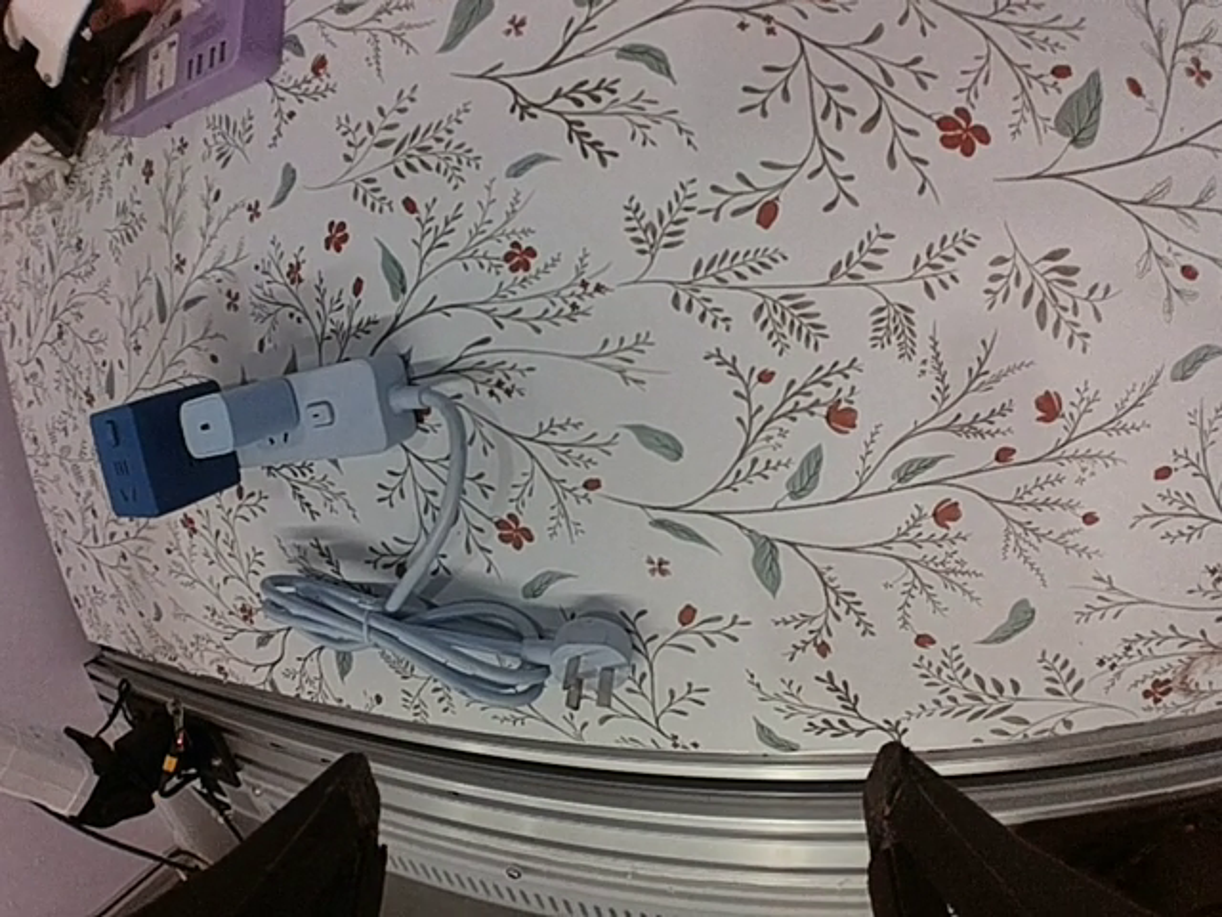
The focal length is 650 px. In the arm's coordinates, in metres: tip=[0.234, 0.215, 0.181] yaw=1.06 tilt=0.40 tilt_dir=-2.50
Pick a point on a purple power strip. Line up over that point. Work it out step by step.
Purple power strip: pixel (222, 48)
Going straight down, the gripper lands at: (775, 475)
Error right in the image ≈ -0.271 m
Error up in the image ≈ 0.218 m
Image right, in the arm's axes = (cos(yaw), sin(yaw)) = (cos(1.06), sin(1.06)) = (0.489, 0.872)
Image up, in the arm's axes = (-sin(yaw), cos(yaw)) = (-0.872, 0.489)
Move = error right × image right + error up × image up = -0.271 × (0.489, 0.872) + 0.218 × (-0.872, 0.489) = (-0.323, -0.130) m
Goal = tip + move = (0.234, 0.215) + (-0.323, -0.130) = (-0.089, 0.085) m
Length of the move = √((-0.323)² + (-0.130)²) = 0.348 m
Lined up already (within 0.02 m)? 0.348 ≥ 0.02, so no
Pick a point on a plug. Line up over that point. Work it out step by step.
Plug: pixel (592, 648)
Going straight down, the gripper lands at: (775, 475)
Error right in the image ≈ -0.069 m
Error up in the image ≈ -0.077 m
Image right, in the arm's axes = (cos(yaw), sin(yaw)) = (cos(1.06), sin(1.06)) = (0.489, 0.872)
Image up, in the arm's axes = (-sin(yaw), cos(yaw)) = (-0.872, 0.489)
Move = error right × image right + error up × image up = -0.069 × (0.489, 0.872) + (-0.077) × (-0.872, 0.489) = (0.033, -0.098) m
Goal = tip + move = (0.234, 0.215) + (0.033, -0.098) = (0.267, 0.117) m
Length of the move = √(0.033² + (-0.098)²) = 0.103 m
Lined up already (within 0.02 m)? 0.103 ≥ 0.02, so no
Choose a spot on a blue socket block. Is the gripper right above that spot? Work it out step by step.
Blue socket block: pixel (149, 472)
Going straight down, the gripper lands at: (775, 475)
Error right in the image ≈ -0.275 m
Error up in the image ≈ 0.002 m
Image right, in the arm's axes = (cos(yaw), sin(yaw)) = (cos(1.06), sin(1.06)) = (0.489, 0.872)
Image up, in the arm's axes = (-sin(yaw), cos(yaw)) = (-0.872, 0.489)
Move = error right × image right + error up × image up = -0.275 × (0.489, 0.872) + 0.002 × (-0.872, 0.489) = (-0.136, -0.239) m
Goal = tip + move = (0.234, 0.215) + (-0.136, -0.239) = (0.098, -0.024) m
Length of the move = √((-0.136)² + (-0.239)²) = 0.275 m
Lined up (within 0.02 m)? 0.275 ≥ 0.02, so no
